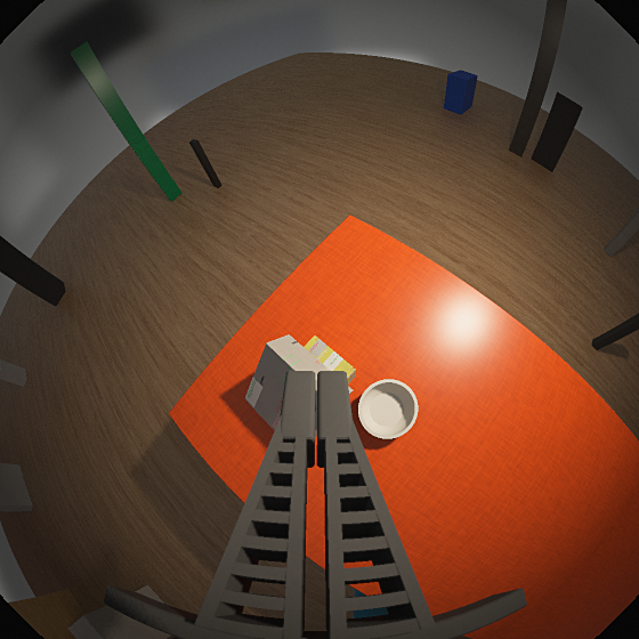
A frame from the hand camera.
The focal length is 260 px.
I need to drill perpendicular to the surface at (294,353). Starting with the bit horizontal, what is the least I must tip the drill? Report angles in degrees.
41 degrees
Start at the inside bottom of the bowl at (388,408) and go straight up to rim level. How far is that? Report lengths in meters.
0.022m
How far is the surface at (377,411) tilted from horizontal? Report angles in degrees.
0 degrees
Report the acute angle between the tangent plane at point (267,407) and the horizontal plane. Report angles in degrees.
41 degrees
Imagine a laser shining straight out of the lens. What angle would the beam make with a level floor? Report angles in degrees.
66 degrees
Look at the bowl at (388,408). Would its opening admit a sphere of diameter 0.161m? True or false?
false
